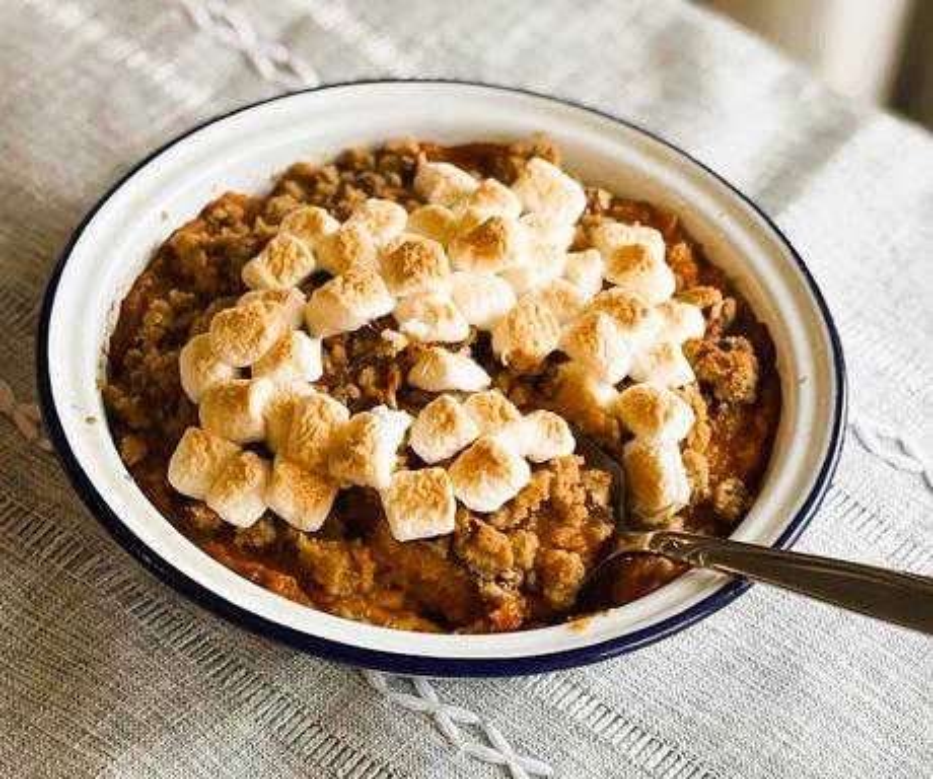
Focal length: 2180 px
Question: How far away from the viewer does the sweet potato casserole sit?
Answer: Close to 52.5 cm.

Question: The toasted marshmallow near <347, 303> is how far from the surface at <763, 571>?
Answer: Just about 12.0 cm.

Question: Camera distance of the toasted marshmallow near <347, 303>?
Answer: I'd estimate 53.0 cm.

Question: Please verify whether the lens is less than 64 cm from the surface at <763, 571>.
Answer: yes

Question: Does the surface at <504, 69> or the surface at <595, 297> sit farther from the camera?
Answer: It's the surface at <504, 69>.

Question: Depth estimate for the surface at <153, 104>, please.
Answer: 66.0 cm.

